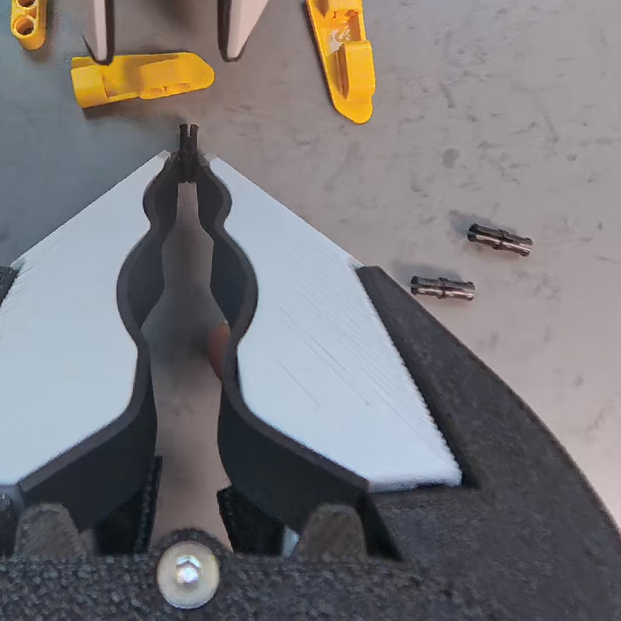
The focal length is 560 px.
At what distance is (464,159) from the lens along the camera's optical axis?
16.5 cm

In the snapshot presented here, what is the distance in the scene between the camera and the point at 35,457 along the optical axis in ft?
0.210

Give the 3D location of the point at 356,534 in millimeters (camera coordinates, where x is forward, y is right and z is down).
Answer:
(65, 3, 22)

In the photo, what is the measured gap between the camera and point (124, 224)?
0.324 ft

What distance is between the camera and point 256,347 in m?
0.082

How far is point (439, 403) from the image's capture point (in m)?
0.081

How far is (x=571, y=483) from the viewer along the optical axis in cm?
7.5

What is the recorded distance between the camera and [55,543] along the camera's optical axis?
5.8 cm

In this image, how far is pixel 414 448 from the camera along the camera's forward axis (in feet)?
0.246

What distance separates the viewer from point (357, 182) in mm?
159
